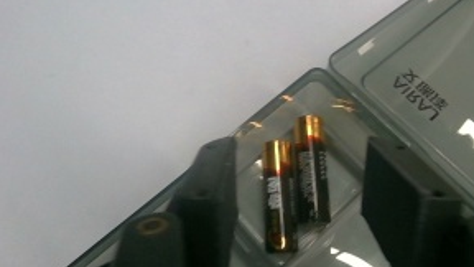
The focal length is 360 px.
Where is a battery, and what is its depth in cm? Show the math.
Location: (310, 142)
Edge pixels: (308, 115), (314, 222)
Size in pixels = √((314 - 308)² + (222 - 115)²) = 107 px
Actual size ≈ 4.8 cm
Distance = focal length × actual size / size in pixels = 360 × 4.8 / 107 = 16.1 cm
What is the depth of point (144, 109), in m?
0.183
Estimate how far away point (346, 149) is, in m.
0.176
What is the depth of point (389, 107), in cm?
16.5
